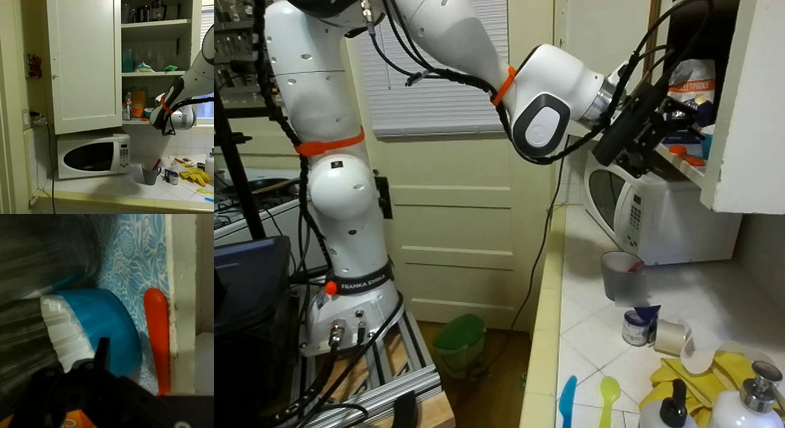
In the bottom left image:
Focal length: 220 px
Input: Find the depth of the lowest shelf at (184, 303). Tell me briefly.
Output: Around 14.4cm.
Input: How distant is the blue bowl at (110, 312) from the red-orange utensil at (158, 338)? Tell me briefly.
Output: The distance is about 5.3cm.
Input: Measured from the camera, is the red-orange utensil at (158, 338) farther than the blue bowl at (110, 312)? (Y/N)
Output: N.
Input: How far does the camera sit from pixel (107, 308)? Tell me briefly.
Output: 19.7cm from the camera.
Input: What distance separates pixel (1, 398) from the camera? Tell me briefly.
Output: Maybe 37.5cm.
